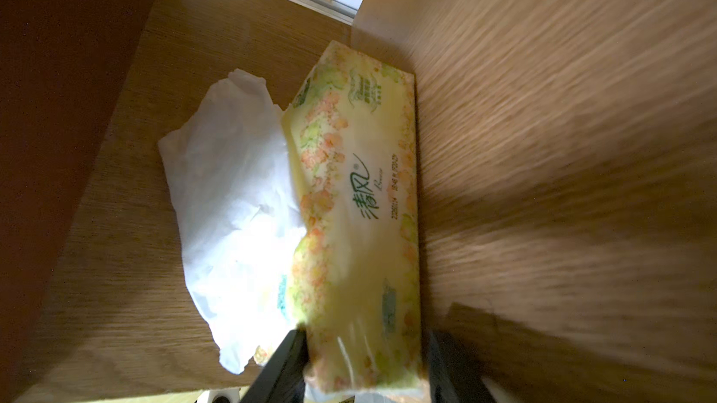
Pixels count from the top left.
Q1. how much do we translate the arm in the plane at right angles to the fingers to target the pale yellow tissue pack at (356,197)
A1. 0.3 centimetres to the left, 3.3 centimetres up.

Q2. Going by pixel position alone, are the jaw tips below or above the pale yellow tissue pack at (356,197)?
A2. Below.

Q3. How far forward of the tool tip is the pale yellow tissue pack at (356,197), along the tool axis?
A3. About 3.2 centimetres.

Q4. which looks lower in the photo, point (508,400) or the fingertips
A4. Point (508,400).

